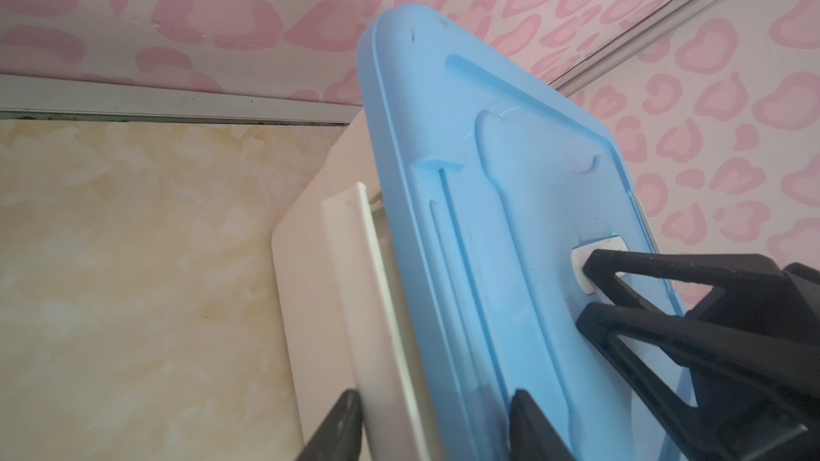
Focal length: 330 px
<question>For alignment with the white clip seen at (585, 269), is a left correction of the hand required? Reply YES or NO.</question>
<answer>NO</answer>
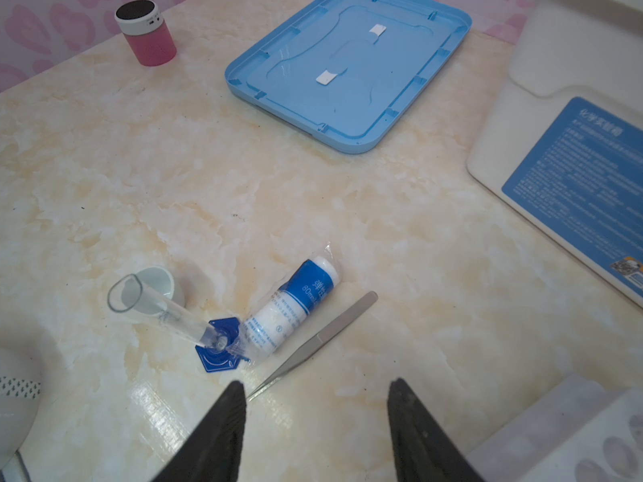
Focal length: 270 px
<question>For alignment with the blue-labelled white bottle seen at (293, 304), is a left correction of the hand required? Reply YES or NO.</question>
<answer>YES</answer>
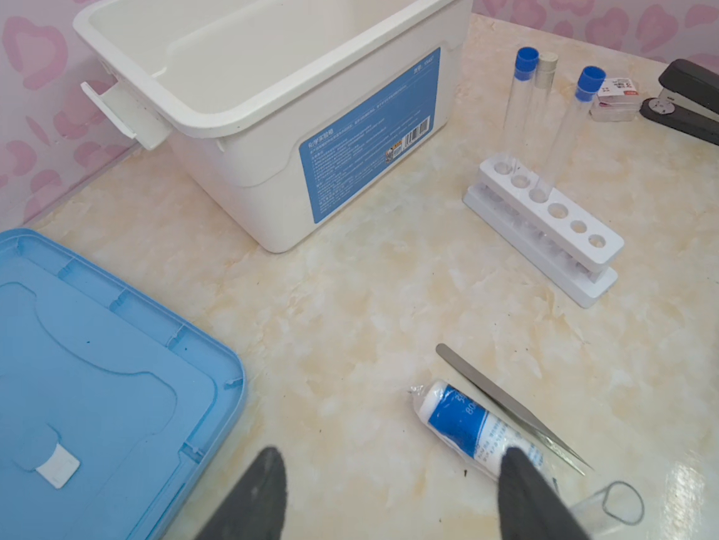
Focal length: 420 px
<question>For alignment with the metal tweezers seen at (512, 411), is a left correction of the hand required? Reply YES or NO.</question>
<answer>NO</answer>
